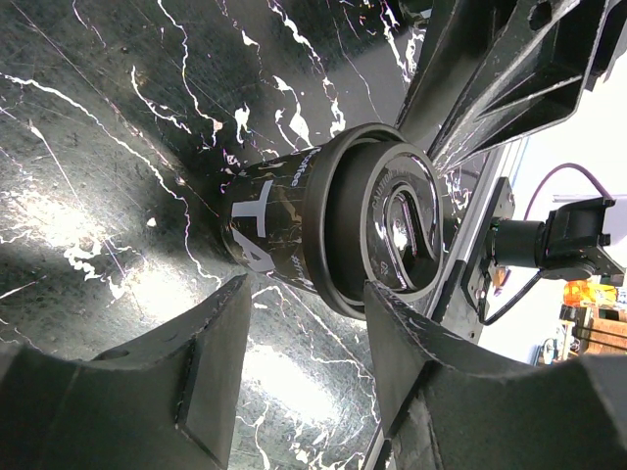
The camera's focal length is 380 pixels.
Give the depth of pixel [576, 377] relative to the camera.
0.04 m.
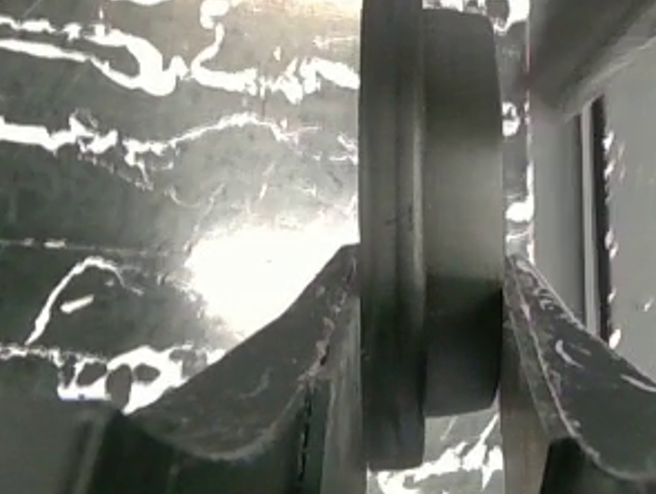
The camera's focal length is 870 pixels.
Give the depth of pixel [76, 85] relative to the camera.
0.36 m.
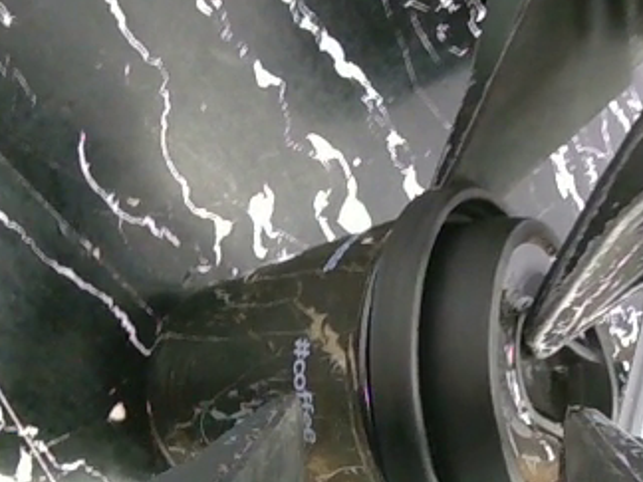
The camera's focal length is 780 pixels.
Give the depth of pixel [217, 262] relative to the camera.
0.25 m.
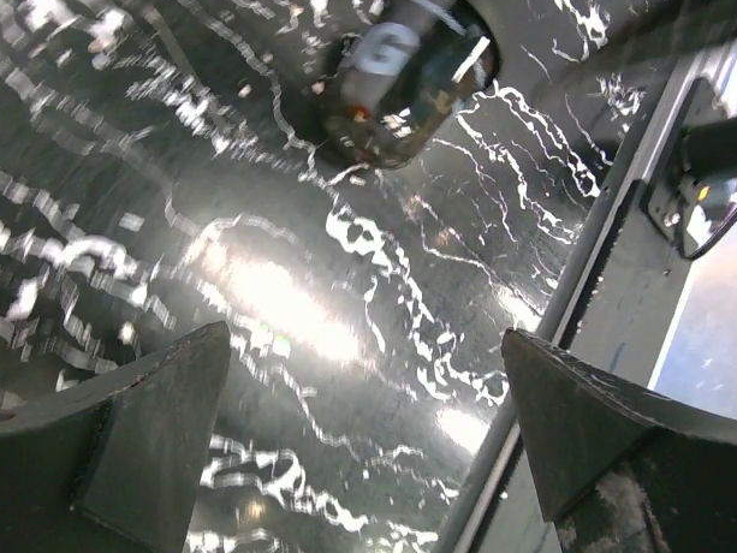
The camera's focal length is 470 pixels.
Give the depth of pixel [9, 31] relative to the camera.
0.23 m.
